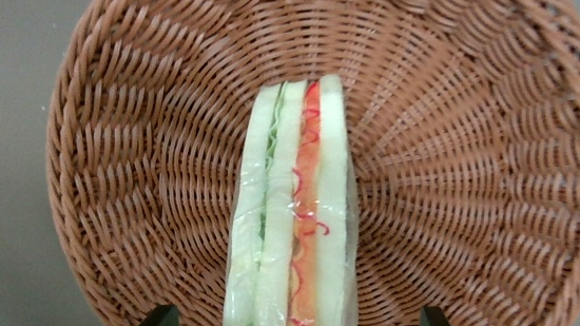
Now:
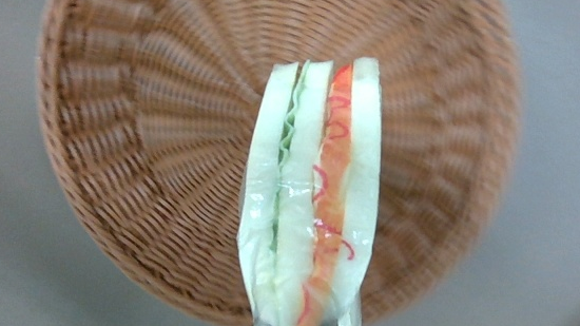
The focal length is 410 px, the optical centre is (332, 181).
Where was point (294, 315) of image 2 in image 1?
moved
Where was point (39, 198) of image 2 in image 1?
[37, 264]
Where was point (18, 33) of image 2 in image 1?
[22, 80]
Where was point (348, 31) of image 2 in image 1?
[408, 91]
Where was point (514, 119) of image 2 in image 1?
out of view
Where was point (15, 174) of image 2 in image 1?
[10, 237]
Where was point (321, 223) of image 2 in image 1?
moved
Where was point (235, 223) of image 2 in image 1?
hidden
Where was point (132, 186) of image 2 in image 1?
[151, 259]
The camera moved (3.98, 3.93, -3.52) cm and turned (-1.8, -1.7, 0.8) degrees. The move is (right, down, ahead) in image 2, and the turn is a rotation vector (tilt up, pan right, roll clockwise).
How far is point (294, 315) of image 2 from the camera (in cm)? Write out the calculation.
In image 1: it moved, so can't triangulate
Depth by eye: about 12.9 cm
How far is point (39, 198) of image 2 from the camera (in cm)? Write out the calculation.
In image 1: (37, 264)
Lens distortion: small
Corrected for the turn = (37, 264) rotated by (1.8, 1.7, -0.8) degrees = (58, 253)
Disparity in y = 253 - 198 = 55 px
Pixels from centre = 253 - 181 = 72 px
Depth = (focal length * move down - pixels from centre * move ahead) / disparity = (410 * 3.93 - 72 * (-3.52)) / 55 = (1611.3 - (-253.44)) / 55 = 1864.74 / 55 = 33.9 cm
